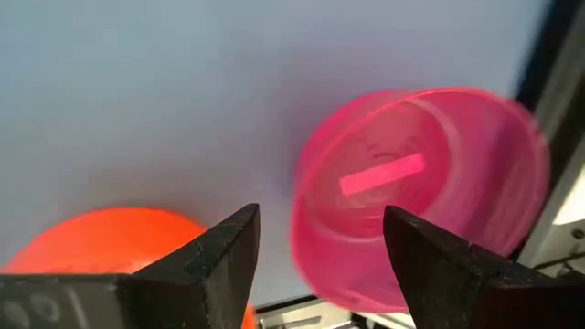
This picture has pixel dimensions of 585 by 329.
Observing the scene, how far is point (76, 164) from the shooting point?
12.5 cm

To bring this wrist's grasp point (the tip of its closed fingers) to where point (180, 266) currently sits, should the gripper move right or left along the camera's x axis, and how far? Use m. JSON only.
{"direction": "left", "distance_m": 0.035}

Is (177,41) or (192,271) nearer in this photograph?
(192,271)

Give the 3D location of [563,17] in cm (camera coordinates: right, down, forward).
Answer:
(13.0, -7.2, 14.3)

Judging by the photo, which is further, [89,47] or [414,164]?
[414,164]

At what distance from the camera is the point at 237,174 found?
14.9cm

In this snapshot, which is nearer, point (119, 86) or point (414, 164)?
point (119, 86)

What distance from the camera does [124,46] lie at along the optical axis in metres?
0.11

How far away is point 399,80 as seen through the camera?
14.8 centimetres

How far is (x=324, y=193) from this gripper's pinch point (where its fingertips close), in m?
0.05

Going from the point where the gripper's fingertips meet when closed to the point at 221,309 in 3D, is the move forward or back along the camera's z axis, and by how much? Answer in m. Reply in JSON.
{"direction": "back", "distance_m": 0.041}

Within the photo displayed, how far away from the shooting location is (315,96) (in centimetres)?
14.0

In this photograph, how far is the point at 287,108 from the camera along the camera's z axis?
14.0cm

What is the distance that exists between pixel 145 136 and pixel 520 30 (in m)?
0.19

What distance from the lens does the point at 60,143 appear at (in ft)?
0.39

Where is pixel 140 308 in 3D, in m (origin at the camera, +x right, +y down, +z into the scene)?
(-0.020, 0.019, 0.039)

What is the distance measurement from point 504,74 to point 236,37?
0.15m

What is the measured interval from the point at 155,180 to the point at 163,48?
2.33 inches

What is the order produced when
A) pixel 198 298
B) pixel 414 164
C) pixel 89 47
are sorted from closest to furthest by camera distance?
1. pixel 198 298
2. pixel 89 47
3. pixel 414 164

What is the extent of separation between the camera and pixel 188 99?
0.13 metres

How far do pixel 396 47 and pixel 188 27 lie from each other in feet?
0.30

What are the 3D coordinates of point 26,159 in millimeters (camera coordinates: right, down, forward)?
(-109, -3, 119)

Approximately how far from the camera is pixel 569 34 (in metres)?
0.14

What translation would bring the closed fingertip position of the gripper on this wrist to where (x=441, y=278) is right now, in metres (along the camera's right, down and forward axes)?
(0.025, 0.009, -0.037)

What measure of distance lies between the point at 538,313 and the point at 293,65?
115 mm

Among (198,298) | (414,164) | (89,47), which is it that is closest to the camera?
(198,298)

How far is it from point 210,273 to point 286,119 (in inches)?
3.67
